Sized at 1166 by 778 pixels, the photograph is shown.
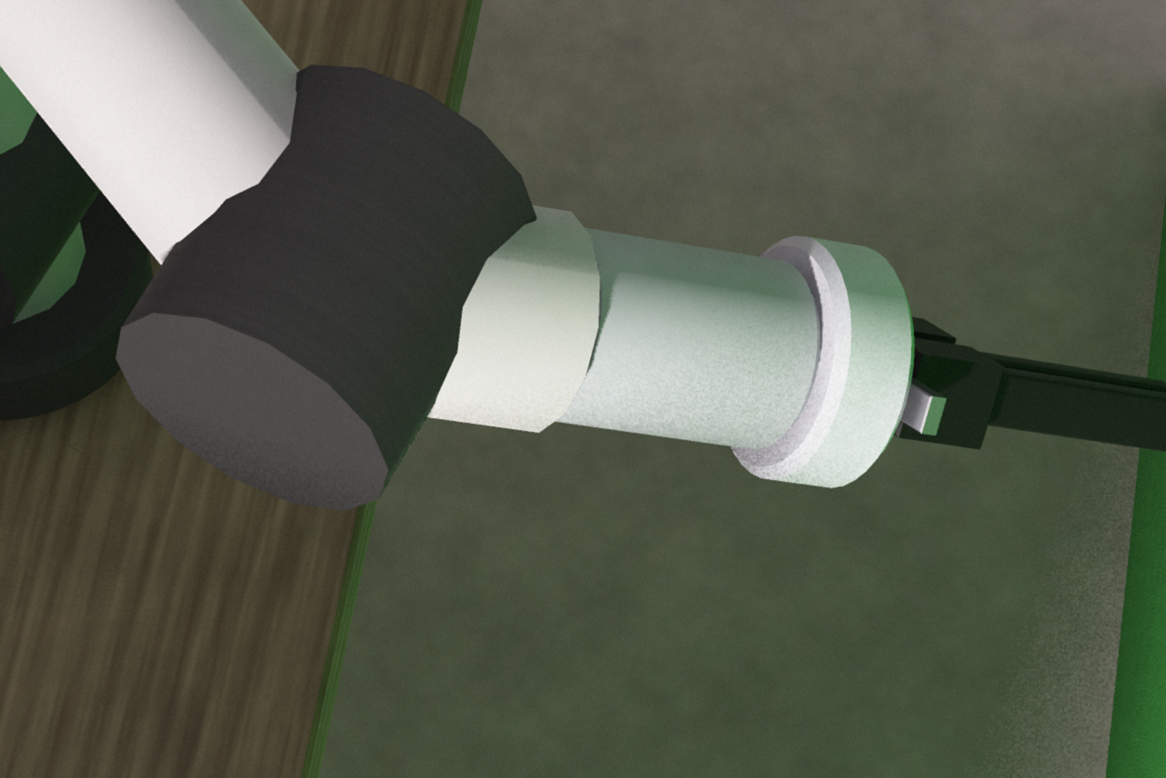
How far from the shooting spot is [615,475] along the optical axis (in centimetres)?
270.3

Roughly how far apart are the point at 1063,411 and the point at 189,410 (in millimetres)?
283

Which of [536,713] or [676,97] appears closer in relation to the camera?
[536,713]

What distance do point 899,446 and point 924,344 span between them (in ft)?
4.648

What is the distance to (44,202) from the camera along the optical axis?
156.3 centimetres

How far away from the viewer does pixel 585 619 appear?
2.648 m

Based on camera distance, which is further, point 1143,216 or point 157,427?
point 1143,216

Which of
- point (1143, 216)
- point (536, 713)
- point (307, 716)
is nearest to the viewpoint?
point (307, 716)

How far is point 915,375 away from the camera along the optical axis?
1285mm

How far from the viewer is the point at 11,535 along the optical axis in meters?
1.619

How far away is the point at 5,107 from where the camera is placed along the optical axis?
1.542 m

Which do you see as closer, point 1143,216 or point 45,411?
point 45,411

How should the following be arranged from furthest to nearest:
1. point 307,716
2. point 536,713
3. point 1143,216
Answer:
point 1143,216 → point 536,713 → point 307,716

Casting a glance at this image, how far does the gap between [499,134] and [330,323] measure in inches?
66.25

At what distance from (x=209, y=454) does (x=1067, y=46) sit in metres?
1.720

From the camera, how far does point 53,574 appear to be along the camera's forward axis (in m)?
1.610

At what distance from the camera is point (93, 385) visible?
1645 millimetres

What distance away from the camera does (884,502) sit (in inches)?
105.89

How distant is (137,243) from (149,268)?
0.015m

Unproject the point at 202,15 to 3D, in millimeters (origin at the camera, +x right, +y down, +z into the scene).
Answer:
(-107, -106, 1214)

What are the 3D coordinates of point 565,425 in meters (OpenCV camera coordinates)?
(-0.011, 0.023, 2.722)

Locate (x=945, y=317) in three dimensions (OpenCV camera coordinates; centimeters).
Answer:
(23.2, -4.6, 276.2)
